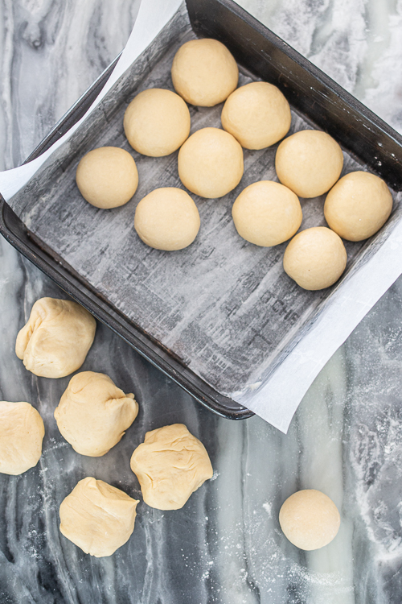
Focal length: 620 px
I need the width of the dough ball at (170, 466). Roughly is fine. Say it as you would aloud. Six centimetres.
